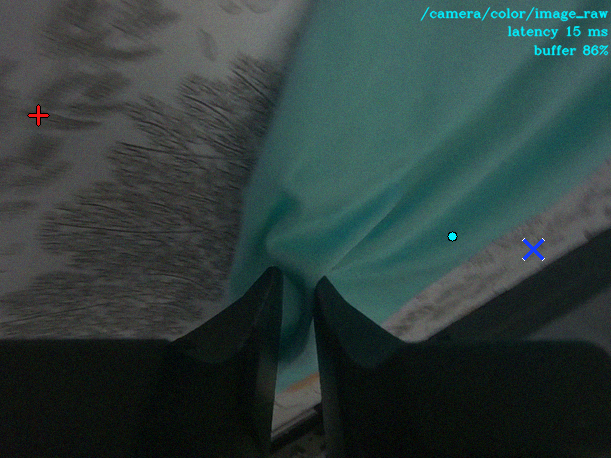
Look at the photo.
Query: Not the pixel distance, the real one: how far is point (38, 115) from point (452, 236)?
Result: 17.7 cm
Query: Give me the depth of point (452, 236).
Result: 19.0 cm
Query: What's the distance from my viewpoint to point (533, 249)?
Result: 25.9 cm
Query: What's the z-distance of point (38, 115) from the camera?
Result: 10.1 cm
